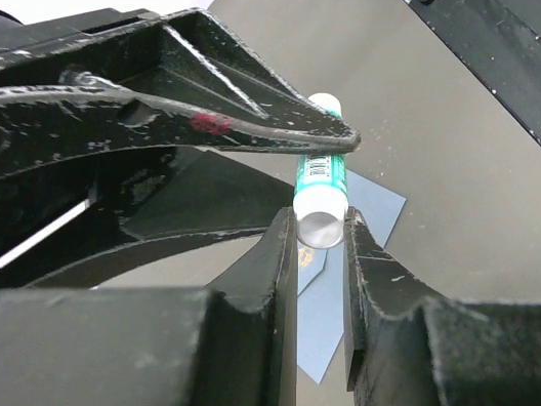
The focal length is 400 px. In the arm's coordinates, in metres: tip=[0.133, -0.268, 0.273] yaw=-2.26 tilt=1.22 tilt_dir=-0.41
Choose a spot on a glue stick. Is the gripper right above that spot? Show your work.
Glue stick: at (320, 191)
Going straight down, the gripper lands at: (507, 250)
Offset right in the image ≈ 0.011 m (as if seen from straight overhead; perspective puts the point's pixel left of the landing spot)
Offset up in the image ≈ 0.007 m
Image right, in the arm's axes = (cos(yaw), sin(yaw)) = (cos(-2.26), sin(-2.26)) = (-0.636, -0.772)
Image up, in the arm's axes = (-sin(yaw), cos(yaw)) = (0.772, -0.636)
Move = offset right · image right + offset up · image up = 0.011 · (-0.636, -0.772) + 0.007 · (0.772, -0.636) = (-0.002, -0.013) m
New position = tip + move = (0.133, -0.268) + (-0.002, -0.013) = (0.131, -0.281) m
Length of the move = √((-0.002)² + (-0.013)²) = 0.013 m
Lined up (within 0.02 m)? 0.013 < 0.02, so yes
